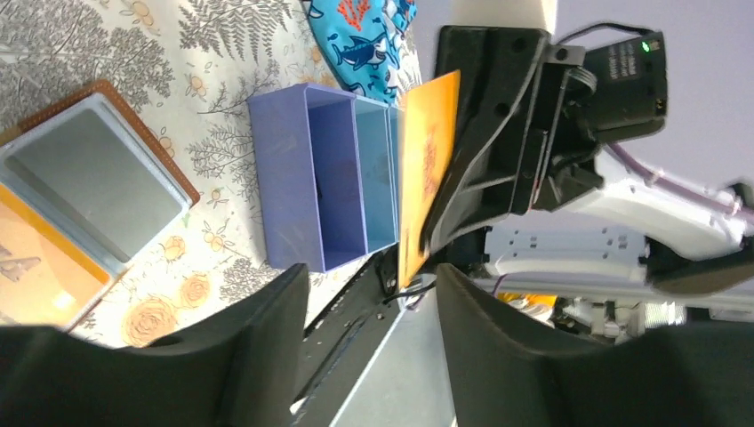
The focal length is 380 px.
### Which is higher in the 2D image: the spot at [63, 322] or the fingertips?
the fingertips

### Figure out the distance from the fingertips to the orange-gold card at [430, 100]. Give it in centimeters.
6.9

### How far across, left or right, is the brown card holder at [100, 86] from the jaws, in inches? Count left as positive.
+7.0

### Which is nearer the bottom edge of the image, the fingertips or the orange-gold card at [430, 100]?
the fingertips

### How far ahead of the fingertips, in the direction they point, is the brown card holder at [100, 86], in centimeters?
13.9

